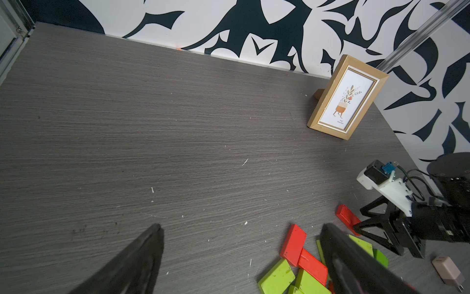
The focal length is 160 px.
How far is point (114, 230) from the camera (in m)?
0.243
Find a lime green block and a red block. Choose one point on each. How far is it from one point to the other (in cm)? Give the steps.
Lime green block: at (279, 277), depth ≈ 27.1 cm
Red block: at (291, 250), depth ≈ 29.7 cm
Gap across the image ≈ 3.7 cm
Depth gap = 29.7 - 27.1 = 2.6 cm
Distance = √(gap across the image² + depth gap²) = √(3.7² + 2.6²) = 4.5 cm
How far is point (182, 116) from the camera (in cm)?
37.9
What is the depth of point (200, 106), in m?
0.410
